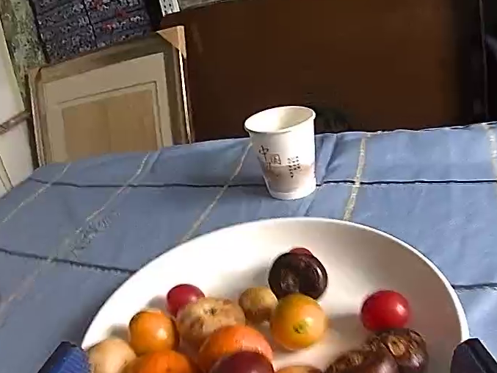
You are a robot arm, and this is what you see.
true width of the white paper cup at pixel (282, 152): 62 mm.
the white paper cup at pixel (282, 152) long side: 104 mm.
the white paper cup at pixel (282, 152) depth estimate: 451 mm.
